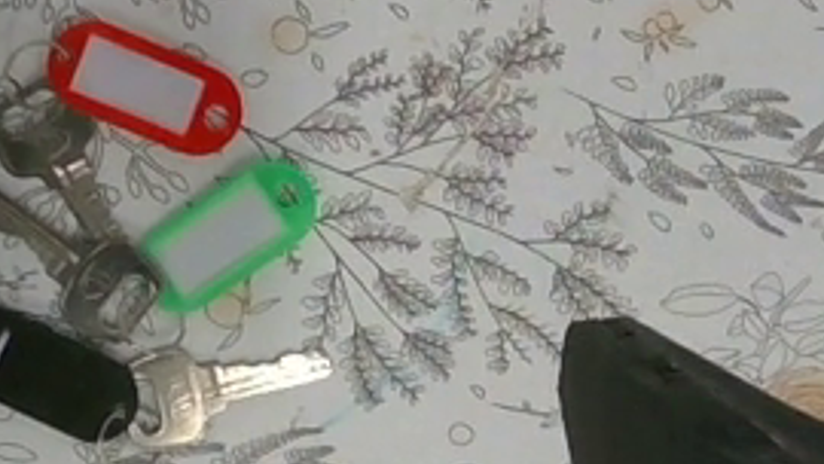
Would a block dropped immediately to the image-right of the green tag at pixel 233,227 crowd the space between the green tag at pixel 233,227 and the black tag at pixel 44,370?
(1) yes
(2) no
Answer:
2
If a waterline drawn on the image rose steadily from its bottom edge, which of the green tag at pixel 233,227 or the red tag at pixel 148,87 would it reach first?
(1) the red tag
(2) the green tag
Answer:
2
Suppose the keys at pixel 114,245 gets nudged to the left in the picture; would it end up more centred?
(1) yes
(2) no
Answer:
2
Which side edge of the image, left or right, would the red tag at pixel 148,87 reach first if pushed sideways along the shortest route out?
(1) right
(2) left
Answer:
2
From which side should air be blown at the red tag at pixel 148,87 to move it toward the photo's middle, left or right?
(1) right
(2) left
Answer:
2
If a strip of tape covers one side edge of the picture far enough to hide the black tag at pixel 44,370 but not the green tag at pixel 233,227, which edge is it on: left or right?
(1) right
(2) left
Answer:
2
